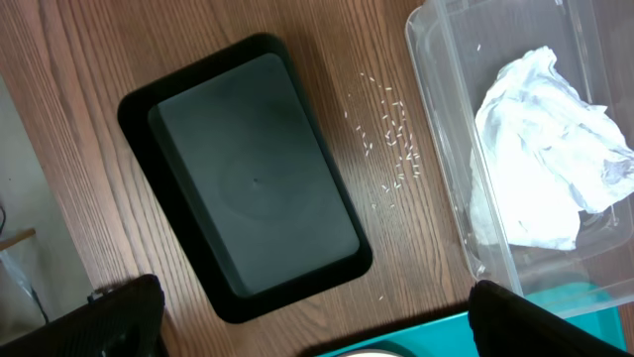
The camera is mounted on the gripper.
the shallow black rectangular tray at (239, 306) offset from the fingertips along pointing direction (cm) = 21
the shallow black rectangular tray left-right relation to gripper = left
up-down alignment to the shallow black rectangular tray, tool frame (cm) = down by 23
